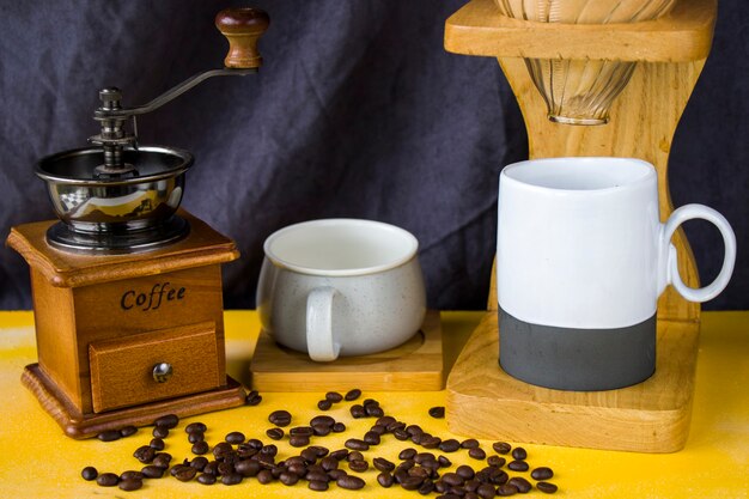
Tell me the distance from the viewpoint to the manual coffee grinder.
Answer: 972 mm
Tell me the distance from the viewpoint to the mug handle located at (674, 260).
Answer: 975 mm
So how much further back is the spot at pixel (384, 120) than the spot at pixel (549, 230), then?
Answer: 222 mm
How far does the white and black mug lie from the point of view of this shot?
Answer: 944 mm
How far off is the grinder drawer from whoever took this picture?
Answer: 994 mm
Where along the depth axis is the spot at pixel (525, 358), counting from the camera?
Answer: 977 mm
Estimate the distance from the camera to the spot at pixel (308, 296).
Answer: 1033 mm
